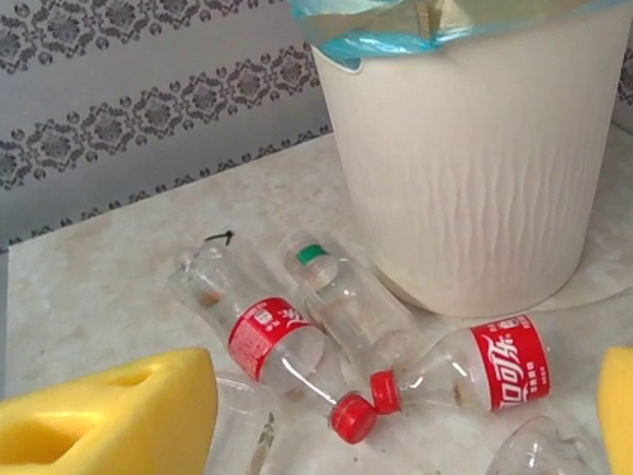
> If every pixel's x is replaced by image width minus x, does the red-label bottle at (486,363) then sit to the right or left of the green-capped bottle at (337,292)?
Left
> Suppose this picture is shown in a mirrored, selfie-style preview. Does the green-capped bottle at (337,292) appear on the left or right side of the red-label bottle at (486,363)?
Right
